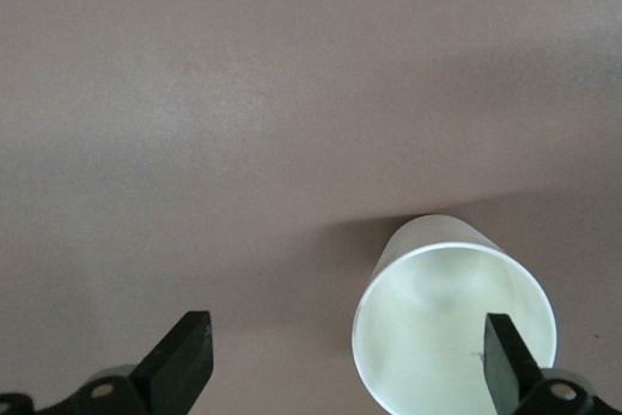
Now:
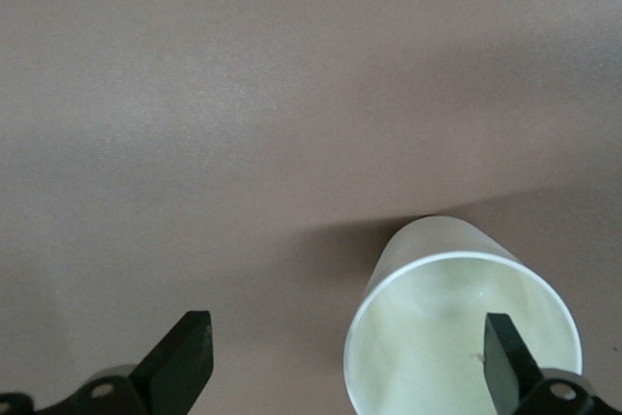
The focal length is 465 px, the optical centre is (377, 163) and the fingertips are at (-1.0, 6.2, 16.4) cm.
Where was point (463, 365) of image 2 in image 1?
[459, 353]
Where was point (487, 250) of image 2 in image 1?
[479, 243]
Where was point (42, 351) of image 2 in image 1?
[76, 338]
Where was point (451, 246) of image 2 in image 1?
[444, 238]
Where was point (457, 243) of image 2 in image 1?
[450, 236]
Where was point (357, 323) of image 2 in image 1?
[361, 312]
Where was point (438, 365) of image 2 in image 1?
[435, 349]
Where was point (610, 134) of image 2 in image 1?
[590, 141]
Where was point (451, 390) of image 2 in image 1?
[447, 371]
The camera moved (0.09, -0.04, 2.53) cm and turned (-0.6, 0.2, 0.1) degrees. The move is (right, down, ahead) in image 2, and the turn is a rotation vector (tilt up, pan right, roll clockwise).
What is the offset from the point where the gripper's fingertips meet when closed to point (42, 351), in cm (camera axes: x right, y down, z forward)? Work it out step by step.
Match in image 1: (76, 338)
Lens distortion: small
Without the rotation = (76, 338) rotated by (0.6, -0.2, -0.1) degrees = (75, 333)
Parallax in x = 75 − 42 = 33 px
Pixels from centre = 75 − 377 = -302 px
Depth = (focal length × move right − pixels from centre × move ahead) ÷ parallax = (465 × 0.09 − (-302) × 2.53) ÷ 33 = (41.85 − (-764.06)) ÷ 33 = 805.91 ÷ 33 = 24.4 cm
Right of the camera ≈ -17.8 cm
Down from the camera ≈ 10.0 cm
Offset = (right, down, depth) − fingertips = (-17.8, 10.0, 24.4) − (-1.0, 6.2, 16.4) = (-16.8, 3.8, 8.0) cm
Is that point where the fingertips would close? no
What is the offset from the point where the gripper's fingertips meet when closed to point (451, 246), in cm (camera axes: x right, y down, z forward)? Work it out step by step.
Match in image 1: (444, 238)
Lens distortion: small
Without the rotation = (444, 238) rotated by (0.6, -0.2, -0.1) degrees = (442, 233)
Parallax in y = 233 − 246 = -13 px
Pixels from centre = 233 − 163 = 70 px
Depth = (focal length × move down − pixels from centre × move ahead) ÷ parallax = (465 × (-0.04) − 70 × 2.53) ÷ (-13) = (-18.6 − 177.1) ÷ (-13) = -195.7 ÷ (-13) = 15.1 cm
Right of the camera = (x − centre x) × depth ÷ focal length = (451 − 377) × 15.1 ÷ 465 = 2.4 cm
Down from the camera = (y − centre y) × depth ÷ focal length = (246 − 163) × 15.1 ÷ 465 = 2.7 cm
Offset = (right, down, depth) − fingertips = (2.4, 2.7, 15.1) − (-1.0, 6.2, 16.4) = (3.4, -3.5, -1.3) cm
Is that point where the fingertips would close? no
